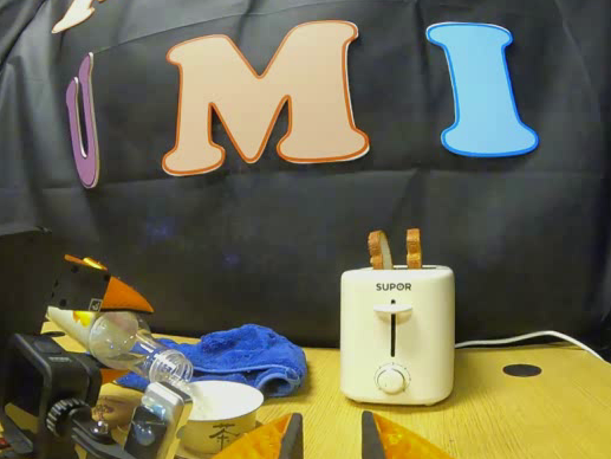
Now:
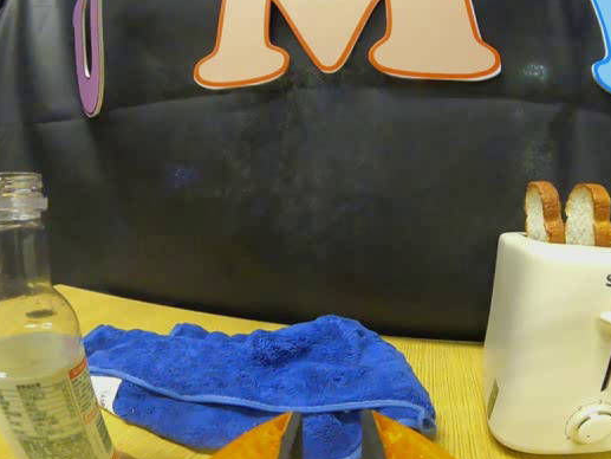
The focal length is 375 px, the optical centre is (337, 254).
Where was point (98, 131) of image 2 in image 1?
[94, 200]
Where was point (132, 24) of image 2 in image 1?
[115, 114]
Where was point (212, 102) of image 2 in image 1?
[175, 182]
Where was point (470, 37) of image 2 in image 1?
[347, 126]
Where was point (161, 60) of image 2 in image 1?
[138, 148]
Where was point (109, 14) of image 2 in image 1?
[98, 104]
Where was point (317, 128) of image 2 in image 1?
[245, 201]
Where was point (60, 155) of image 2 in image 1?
[63, 217]
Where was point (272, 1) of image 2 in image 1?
[212, 107]
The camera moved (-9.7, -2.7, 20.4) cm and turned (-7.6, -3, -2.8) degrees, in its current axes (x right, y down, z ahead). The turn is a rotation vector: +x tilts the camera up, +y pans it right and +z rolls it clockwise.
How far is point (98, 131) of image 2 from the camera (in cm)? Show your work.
In image 1: (94, 200)
Lens distortion: too large to triangulate
Depth by eye: about 49.5 cm
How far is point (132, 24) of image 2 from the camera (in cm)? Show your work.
In image 1: (115, 114)
Lens distortion: too large to triangulate
Depth by eye: about 43.0 cm
